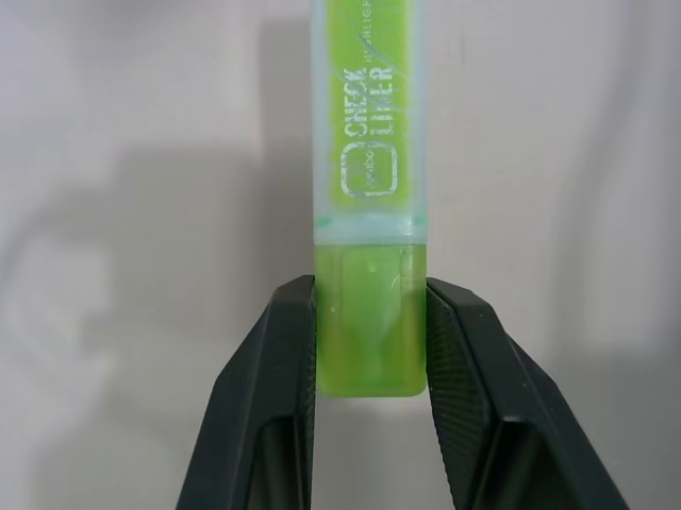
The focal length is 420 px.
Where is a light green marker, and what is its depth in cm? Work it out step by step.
Location: (367, 61)
Opposite edges: (315, 198), (425, 197)
Span in pixels = sqrt((425 - 315)**2 + (198 - 197)**2) = 110 px
Real span ~ 2.3 cm
Depth = focal length * real span / span in pixels = 420 * 2.3 / 110 = 8.8 cm
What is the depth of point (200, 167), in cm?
14.5
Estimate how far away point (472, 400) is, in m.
0.063
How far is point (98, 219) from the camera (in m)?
0.148
